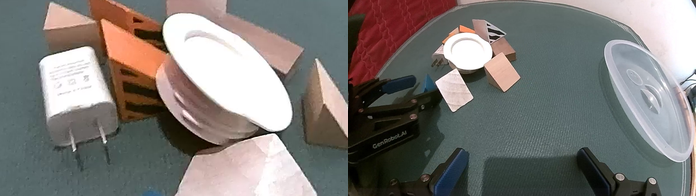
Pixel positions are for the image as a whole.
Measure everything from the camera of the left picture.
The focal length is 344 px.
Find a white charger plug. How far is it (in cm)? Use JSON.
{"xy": [76, 96], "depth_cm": 14.5}
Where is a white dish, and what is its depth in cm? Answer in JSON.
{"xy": [223, 80], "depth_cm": 12.8}
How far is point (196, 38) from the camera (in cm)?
13.7
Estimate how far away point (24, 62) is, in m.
0.197
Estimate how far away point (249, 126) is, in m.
0.121
